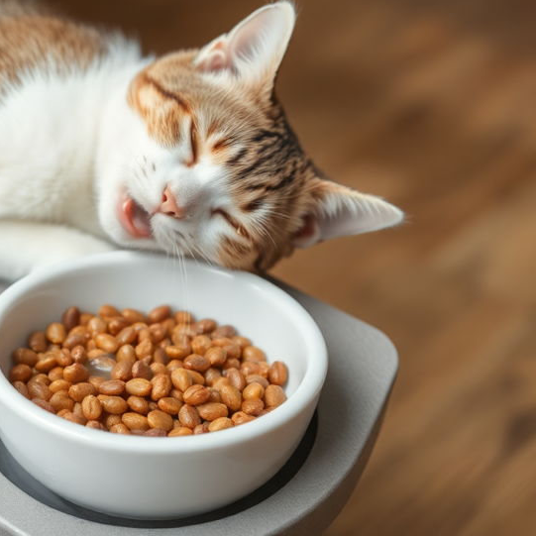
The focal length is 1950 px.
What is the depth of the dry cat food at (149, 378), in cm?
81.7
